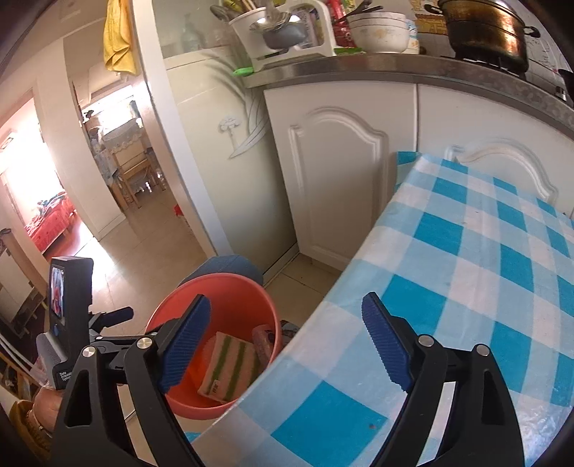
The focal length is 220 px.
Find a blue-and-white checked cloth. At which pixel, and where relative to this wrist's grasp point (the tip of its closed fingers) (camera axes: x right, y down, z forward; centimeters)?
(466, 272), offset (17.4, -0.2, 3.4)

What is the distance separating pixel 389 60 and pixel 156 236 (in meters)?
1.74

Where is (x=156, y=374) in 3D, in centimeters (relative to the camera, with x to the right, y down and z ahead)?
(-4.7, 4.9, 5.7)

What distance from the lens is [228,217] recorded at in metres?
0.71

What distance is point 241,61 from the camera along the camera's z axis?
1.640ft

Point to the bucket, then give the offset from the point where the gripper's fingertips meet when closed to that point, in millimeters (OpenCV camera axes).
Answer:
(229, 291), offset (-98, 52, 221)

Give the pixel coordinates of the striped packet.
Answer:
[229,366]

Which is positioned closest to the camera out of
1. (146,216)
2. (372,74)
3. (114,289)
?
(372,74)

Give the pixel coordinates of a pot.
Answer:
[484,32]

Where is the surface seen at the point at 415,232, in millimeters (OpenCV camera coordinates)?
(141, -6, 217)

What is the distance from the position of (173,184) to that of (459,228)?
2.377 feet

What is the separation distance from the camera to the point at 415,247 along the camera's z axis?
0.20 m

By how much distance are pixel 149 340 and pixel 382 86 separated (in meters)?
0.49

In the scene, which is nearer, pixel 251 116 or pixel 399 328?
pixel 399 328

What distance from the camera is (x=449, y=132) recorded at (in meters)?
0.30

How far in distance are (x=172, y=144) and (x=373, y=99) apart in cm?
46.5

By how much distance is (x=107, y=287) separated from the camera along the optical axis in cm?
115.6

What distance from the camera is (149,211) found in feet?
6.21

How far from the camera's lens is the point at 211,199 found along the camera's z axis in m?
0.64

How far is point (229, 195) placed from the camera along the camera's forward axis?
0.68m

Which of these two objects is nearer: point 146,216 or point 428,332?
point 428,332
